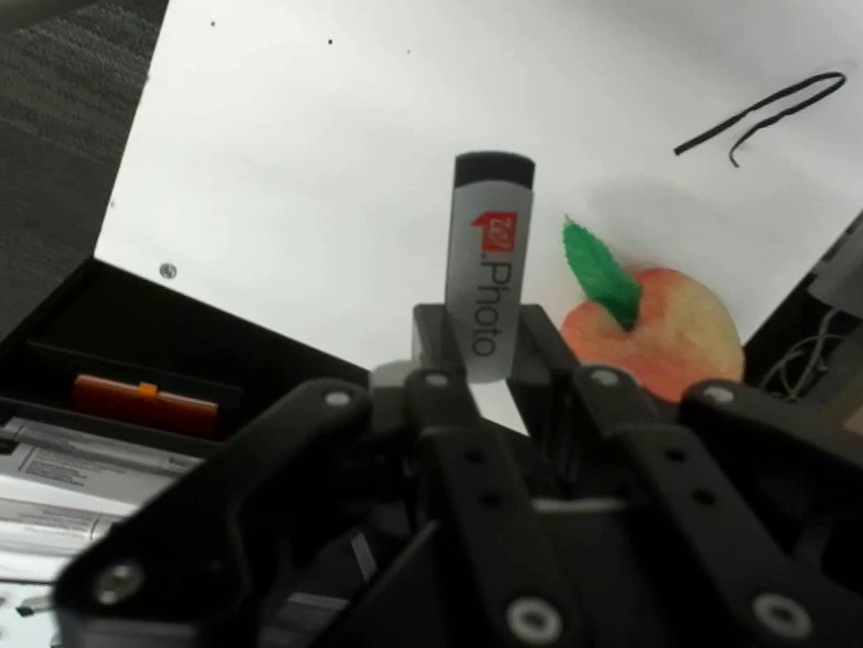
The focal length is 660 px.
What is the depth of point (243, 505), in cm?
9.1
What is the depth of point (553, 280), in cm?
28.1
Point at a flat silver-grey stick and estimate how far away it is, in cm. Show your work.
Location: (487, 279)
Opposite edges: (477, 382), (496, 152)
Apparent size = sqrt((496 - 477)^2 + (382 - 152)^2) = 231 px
Actual size ≈ 5.6 cm
Distance = focal length * actual size / apparent size = 660 * 5.6 / 231 = 16.0 cm
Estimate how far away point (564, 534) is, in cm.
8.9
